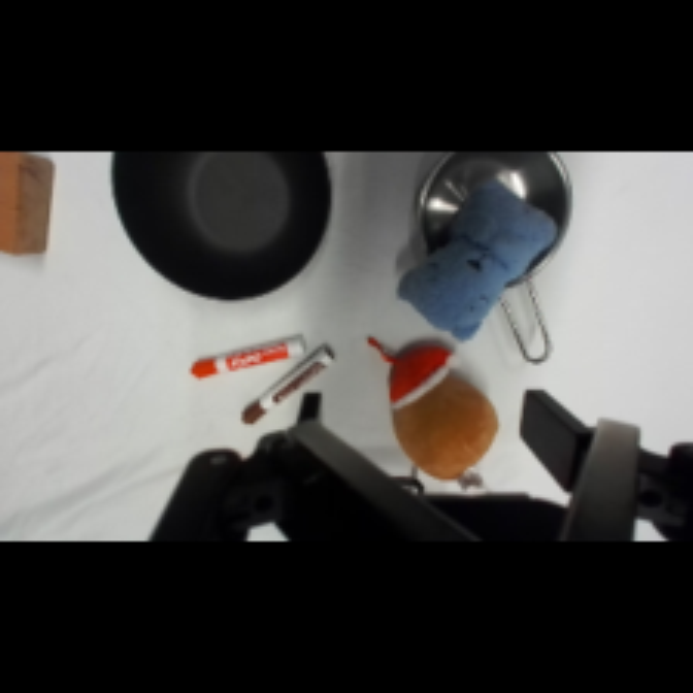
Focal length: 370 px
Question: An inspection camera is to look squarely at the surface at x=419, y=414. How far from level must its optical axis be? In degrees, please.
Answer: roughly 43 degrees

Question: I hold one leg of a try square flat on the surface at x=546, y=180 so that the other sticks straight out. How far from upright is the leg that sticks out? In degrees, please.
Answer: roughly 62 degrees

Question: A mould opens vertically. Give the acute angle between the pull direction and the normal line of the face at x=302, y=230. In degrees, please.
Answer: roughly 55 degrees

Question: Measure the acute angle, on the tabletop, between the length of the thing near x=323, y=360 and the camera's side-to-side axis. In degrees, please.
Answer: roughly 39 degrees

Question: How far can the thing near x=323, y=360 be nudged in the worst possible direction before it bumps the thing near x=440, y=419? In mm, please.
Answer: roughly 42 mm

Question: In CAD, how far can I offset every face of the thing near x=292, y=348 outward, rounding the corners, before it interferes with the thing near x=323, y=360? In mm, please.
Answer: roughly 9 mm

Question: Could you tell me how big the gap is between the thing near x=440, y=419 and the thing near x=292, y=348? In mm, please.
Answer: roughly 70 mm

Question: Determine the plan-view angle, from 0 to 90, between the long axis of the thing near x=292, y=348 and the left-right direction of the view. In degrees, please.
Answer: roughly 14 degrees

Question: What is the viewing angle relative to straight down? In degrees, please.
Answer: roughly 16 degrees

